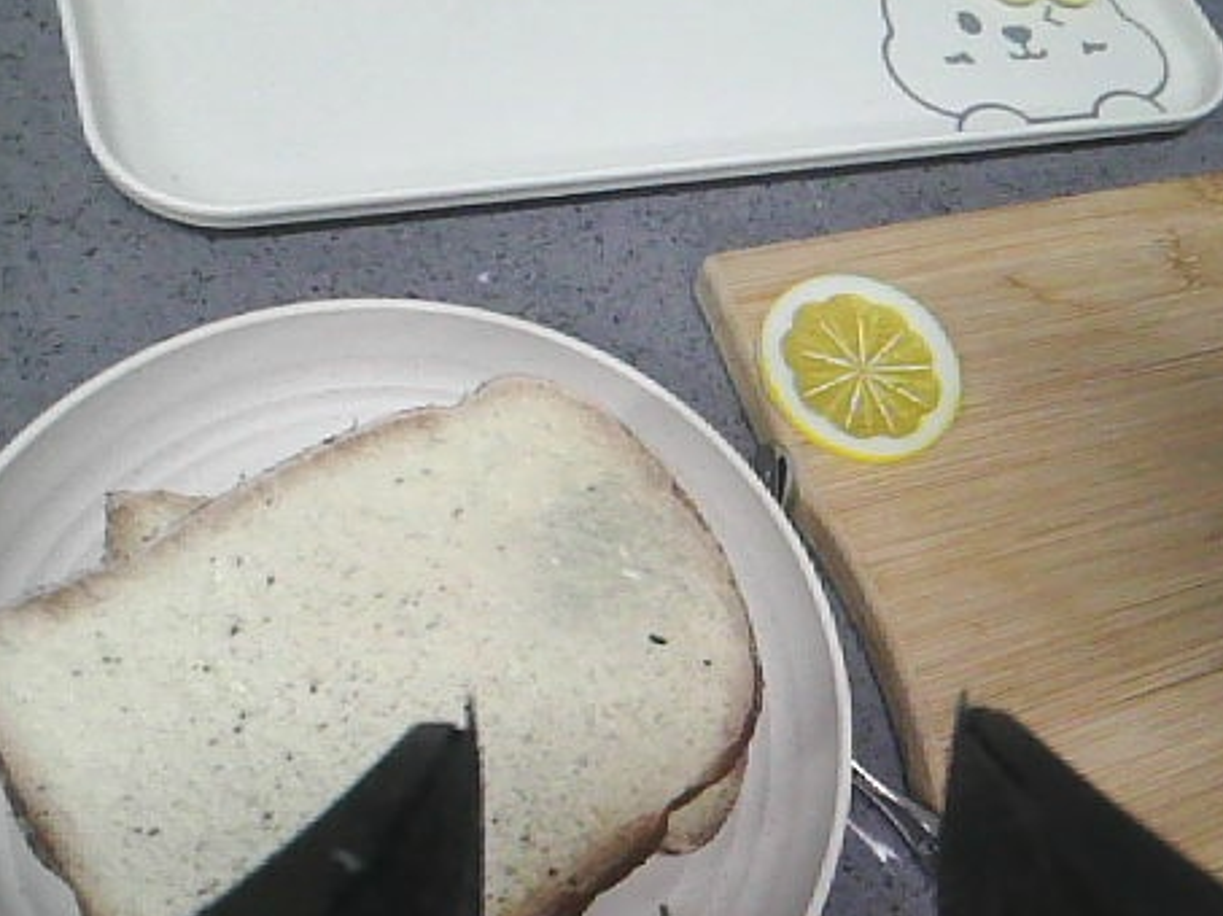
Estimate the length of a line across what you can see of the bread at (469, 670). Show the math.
True span: about 13.6 cm
Edges: (62, 876), (714, 547)
Span in pixels = sqrt((714 - 62)^2 + (876 - 547)^2) = 730 px
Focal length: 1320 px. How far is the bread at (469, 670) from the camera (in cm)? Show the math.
Depth = focal length * true span / span in pixels = 1320 * 13.6 / 730 = 24.6 cm
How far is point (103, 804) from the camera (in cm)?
24.1
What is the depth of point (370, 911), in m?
0.09
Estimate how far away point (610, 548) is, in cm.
27.6
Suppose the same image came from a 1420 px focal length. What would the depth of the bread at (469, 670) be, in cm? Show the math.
Depth = focal length * true span / span in pixels = 1420 * 13.6 / 730 = 26.5 cm
